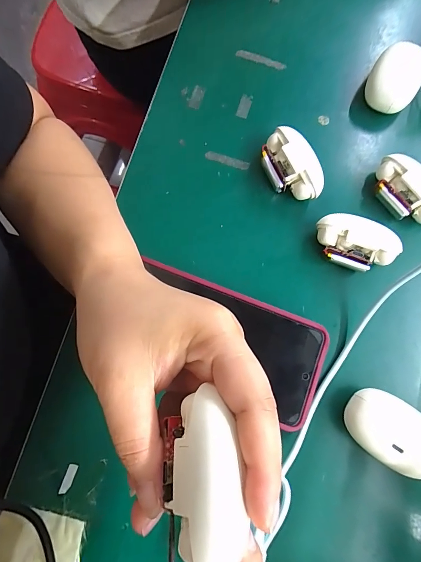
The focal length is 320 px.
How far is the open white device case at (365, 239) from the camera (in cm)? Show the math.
Opposite edges: (316, 222), (401, 253)
Real size ≈ 7.2 cm
Size in pixels = √((401 - 316)² + (253 - 222)²) = 90 px
Depth = focal length · real size / size in pixels = 320 · 7.2 / 90 = 25.6 cm
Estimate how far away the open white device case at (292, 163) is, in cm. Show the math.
Opposite edges: (276, 128), (313, 199)
Real size ≈ 6.8 cm
Size in pixels = √((313 - 276)² + (199 - 128)²) = 80 px
Depth = focal length · real size / size in pixels = 320 · 6.8 / 80 = 27.2 cm
